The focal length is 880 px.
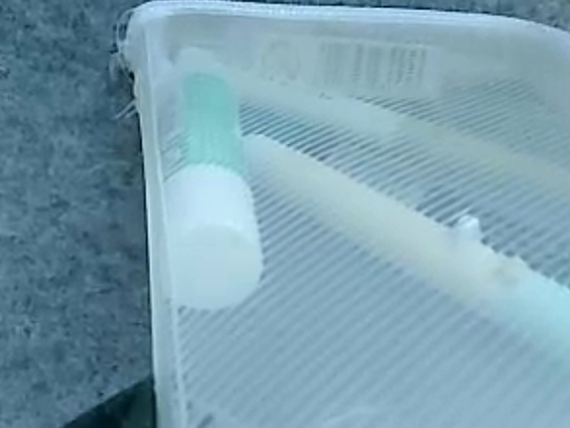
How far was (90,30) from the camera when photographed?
0.273m

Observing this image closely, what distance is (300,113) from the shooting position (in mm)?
266

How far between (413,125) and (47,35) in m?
0.114

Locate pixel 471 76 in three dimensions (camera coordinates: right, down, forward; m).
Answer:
(0.056, -0.041, 0.280)

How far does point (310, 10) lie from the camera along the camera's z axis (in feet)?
0.892

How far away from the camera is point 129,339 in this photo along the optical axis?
28.3 cm

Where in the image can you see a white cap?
(211, 193)

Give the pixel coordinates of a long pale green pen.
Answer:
(547,310)

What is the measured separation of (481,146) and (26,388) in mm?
160

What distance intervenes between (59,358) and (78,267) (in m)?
0.031

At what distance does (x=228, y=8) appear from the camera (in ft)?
0.878

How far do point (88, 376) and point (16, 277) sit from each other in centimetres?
4.0

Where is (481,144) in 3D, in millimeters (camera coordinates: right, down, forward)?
(56, -20, 264)

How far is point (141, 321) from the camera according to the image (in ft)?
0.931

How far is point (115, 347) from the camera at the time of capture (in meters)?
0.283

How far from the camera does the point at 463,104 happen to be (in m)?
0.277
